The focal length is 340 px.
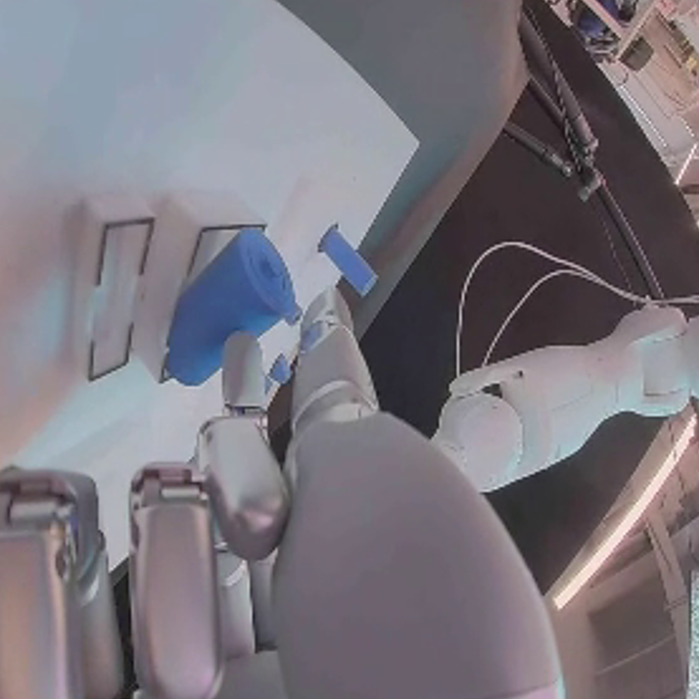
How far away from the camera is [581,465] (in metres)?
0.95

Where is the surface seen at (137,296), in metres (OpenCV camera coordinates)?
(-0.074, -0.018, 0.108)

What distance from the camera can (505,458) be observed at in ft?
1.08

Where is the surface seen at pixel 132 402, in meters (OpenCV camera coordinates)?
(-0.114, 0.018, 0.157)

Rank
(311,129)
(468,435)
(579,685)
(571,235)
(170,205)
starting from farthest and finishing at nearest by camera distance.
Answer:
(579,685) → (571,235) → (468,435) → (311,129) → (170,205)

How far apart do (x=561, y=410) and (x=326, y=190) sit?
1.025ft

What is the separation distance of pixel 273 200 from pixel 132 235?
3.52 inches

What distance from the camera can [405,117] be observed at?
0.24 m

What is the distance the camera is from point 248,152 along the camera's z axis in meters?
0.13

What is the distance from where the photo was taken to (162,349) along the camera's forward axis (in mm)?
133

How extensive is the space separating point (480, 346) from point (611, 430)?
602 millimetres

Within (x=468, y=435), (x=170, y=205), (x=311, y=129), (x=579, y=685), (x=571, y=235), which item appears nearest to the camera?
(x=170, y=205)

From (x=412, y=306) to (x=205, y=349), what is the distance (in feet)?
2.28

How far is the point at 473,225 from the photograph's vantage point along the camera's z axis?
0.70 metres

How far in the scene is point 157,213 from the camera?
0.11 meters

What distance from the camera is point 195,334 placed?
13.0cm

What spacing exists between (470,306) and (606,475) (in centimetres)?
73.6

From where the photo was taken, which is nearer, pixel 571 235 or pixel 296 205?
pixel 296 205

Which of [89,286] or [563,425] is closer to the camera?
[89,286]

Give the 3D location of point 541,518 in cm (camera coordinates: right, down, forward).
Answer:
(65.4, 41.5, 98.9)

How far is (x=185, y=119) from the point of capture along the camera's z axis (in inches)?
3.85

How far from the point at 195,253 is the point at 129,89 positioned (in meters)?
0.05

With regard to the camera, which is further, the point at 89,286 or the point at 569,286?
the point at 569,286
